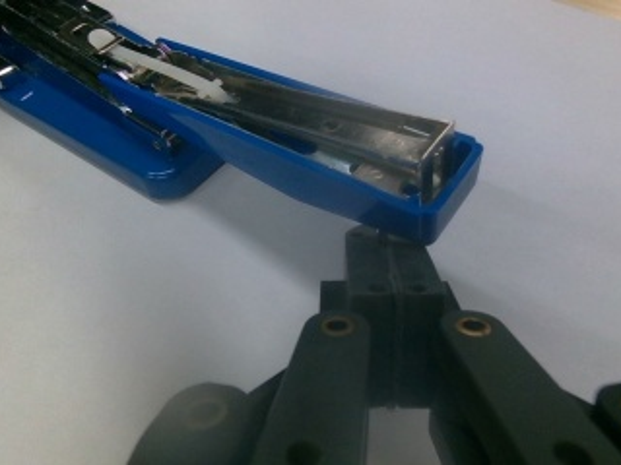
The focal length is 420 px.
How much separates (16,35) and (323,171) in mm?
147

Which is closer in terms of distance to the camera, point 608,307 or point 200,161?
point 608,307

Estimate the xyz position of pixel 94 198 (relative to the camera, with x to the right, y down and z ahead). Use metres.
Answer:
(-0.072, -0.011, 0.146)

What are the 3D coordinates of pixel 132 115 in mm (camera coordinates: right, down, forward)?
(-56, -38, 139)

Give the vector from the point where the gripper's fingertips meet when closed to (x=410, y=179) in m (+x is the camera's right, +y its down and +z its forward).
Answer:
(0.001, -0.016, -0.036)

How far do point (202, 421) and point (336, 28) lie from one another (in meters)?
0.184

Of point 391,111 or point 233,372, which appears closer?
point 391,111

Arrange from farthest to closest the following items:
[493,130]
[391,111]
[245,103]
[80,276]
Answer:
[493,130] → [80,276] → [245,103] → [391,111]

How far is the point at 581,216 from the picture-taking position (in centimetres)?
13.0

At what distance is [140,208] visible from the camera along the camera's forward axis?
0.466 ft

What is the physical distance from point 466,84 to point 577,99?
1.71 inches

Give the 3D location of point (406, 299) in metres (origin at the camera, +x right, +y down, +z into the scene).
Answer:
(0.017, 0.012, 0.072)

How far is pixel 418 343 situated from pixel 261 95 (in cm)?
6.7

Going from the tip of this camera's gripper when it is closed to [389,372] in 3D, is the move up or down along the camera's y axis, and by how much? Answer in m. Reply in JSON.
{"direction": "down", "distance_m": 0.019}

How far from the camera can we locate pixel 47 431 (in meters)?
0.106

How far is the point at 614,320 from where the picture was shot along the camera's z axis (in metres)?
0.110

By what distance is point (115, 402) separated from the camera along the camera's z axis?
0.356 ft

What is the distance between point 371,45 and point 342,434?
17.5 centimetres

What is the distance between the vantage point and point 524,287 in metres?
0.117

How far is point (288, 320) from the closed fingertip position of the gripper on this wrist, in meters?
0.030

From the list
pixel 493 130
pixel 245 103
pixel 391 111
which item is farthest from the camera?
pixel 493 130

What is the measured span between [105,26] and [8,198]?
6.7cm

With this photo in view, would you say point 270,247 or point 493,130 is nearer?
point 270,247

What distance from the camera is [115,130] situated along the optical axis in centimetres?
14.7

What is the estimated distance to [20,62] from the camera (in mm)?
164

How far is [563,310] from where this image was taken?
0.113 meters

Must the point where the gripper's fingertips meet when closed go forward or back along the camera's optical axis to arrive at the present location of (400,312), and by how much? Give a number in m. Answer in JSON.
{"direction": "back", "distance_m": 0.039}
